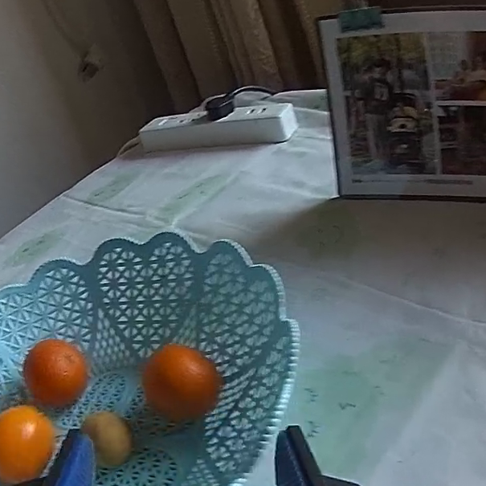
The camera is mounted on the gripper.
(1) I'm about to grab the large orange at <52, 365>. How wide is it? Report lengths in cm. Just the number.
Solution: 3.7
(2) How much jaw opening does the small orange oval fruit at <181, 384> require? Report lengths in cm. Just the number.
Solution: 3.7
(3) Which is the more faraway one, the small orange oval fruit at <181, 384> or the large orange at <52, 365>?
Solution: large orange
